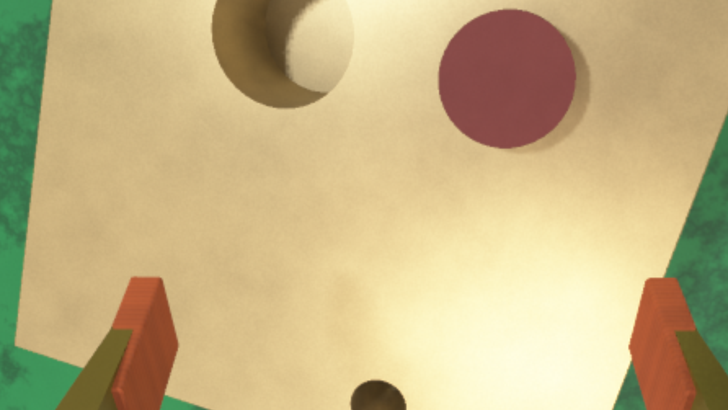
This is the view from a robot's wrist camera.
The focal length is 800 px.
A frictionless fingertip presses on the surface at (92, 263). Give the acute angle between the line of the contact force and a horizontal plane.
90°.
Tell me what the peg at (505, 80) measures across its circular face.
36 millimetres.
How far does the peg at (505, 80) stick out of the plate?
15 millimetres.
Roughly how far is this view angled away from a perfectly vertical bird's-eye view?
18°.
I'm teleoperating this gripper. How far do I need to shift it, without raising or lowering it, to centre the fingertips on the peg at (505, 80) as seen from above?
46 millimetres.
